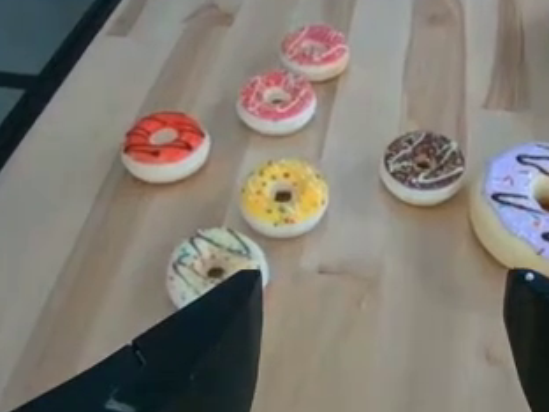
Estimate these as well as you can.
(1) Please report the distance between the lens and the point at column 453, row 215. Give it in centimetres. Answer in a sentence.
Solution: The depth of the point at column 453, row 215 is 31.0 centimetres.
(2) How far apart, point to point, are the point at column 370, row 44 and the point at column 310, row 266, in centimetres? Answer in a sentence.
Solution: The direct distance between the point at column 370, row 44 and the point at column 310, row 266 works out to 19.8 centimetres.
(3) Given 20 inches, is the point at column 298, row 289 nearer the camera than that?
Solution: Yep
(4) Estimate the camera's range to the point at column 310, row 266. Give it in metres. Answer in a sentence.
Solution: The point at column 310, row 266 appears at a camera distance of 0.297 metres.
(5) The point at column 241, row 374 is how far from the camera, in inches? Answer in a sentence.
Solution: The distance from the camera to the point at column 241, row 374 is 3.6 inches.
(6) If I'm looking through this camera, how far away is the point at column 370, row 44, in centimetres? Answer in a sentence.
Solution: The estimated depth of the point at column 370, row 44 from the camera is 41.6 centimetres.
